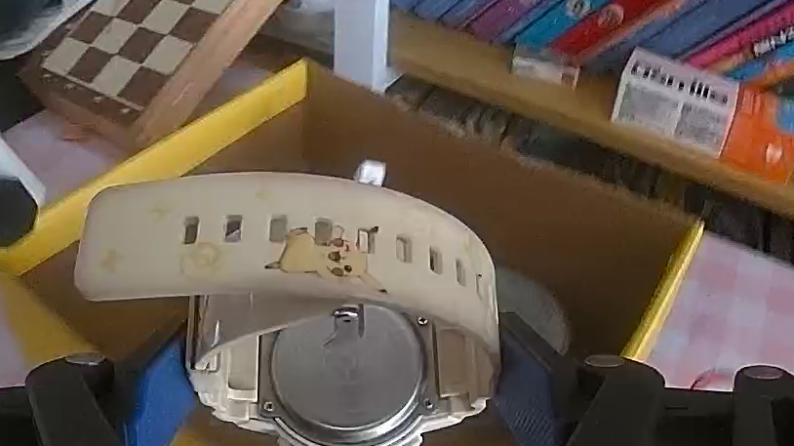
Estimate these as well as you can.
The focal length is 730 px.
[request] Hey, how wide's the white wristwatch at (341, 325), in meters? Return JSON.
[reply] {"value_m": 0.064}
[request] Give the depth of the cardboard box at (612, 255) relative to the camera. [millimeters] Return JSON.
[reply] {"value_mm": 335}
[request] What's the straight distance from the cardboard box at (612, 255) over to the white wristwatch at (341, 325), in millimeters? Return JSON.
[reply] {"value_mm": 251}
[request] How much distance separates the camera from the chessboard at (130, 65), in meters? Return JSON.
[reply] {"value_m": 0.524}
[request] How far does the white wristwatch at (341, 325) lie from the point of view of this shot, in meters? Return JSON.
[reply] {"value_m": 0.122}
